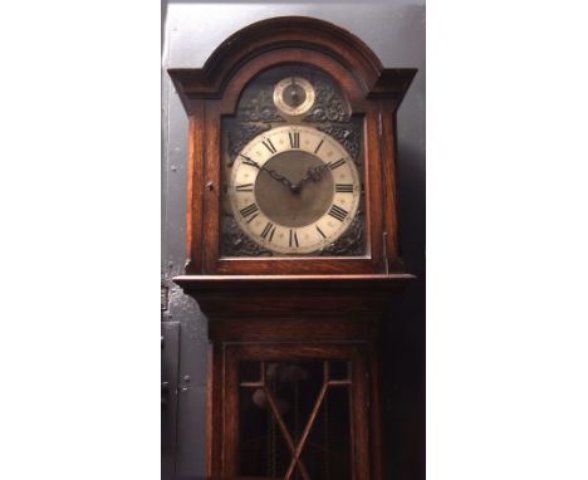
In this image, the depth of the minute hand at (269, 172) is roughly 1.5 meters.
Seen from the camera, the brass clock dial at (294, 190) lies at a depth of 1.5 meters.
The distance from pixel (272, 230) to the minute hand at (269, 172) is 0.1 meters.
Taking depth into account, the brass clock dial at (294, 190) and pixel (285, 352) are 0.3 meters apart.
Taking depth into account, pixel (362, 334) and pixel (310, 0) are 0.8 meters apart.
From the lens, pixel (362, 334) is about 1.5 meters away.
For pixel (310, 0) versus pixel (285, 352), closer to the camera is pixel (285, 352).
